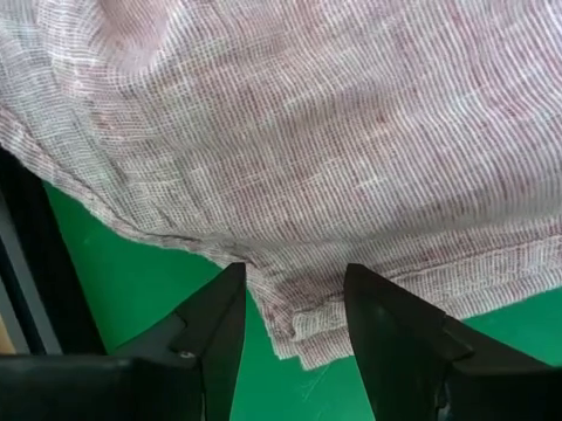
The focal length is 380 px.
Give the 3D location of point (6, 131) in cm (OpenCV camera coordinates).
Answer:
(-7.9, -2.3, 10.2)

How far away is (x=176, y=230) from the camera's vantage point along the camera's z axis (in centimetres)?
10.2

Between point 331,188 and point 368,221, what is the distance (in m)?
0.012

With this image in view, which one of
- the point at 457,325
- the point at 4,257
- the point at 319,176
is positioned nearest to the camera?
the point at 457,325

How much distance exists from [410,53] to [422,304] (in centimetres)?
5.3

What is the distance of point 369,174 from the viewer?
9.1cm

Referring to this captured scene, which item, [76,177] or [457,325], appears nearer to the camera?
[457,325]

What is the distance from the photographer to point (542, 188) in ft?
0.297

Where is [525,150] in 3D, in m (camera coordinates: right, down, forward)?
(0.052, -0.013, 0.085)

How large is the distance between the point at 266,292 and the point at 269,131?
0.159 feet

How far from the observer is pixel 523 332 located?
0.122 m

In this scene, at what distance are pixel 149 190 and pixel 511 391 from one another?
0.085 meters

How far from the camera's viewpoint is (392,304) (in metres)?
0.079

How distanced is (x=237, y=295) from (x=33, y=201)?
90 millimetres

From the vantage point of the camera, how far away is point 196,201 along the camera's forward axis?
97 mm

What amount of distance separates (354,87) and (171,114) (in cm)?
4.1

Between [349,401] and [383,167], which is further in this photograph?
[349,401]

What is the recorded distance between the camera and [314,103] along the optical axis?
85mm

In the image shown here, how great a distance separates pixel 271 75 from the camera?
3.28 inches

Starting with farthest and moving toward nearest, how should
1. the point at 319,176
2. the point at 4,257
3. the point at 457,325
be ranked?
the point at 4,257 → the point at 319,176 → the point at 457,325

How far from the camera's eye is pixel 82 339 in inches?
5.27

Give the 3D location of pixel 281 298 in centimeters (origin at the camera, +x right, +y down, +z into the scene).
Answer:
(0.0, 2.6, 11.2)

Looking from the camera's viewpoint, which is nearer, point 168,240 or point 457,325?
point 457,325
